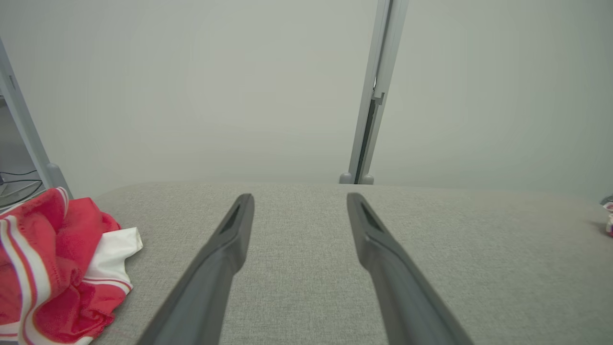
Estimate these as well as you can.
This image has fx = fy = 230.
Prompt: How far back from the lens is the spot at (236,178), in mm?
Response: 798 millimetres

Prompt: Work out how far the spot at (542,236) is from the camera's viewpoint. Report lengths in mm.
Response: 352 millimetres

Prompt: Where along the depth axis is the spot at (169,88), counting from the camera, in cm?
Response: 64.5 centimetres

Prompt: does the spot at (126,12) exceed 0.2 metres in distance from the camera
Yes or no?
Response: Yes

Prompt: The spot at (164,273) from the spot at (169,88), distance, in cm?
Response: 58.3 centimetres

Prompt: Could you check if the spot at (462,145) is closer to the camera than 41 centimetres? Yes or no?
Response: No

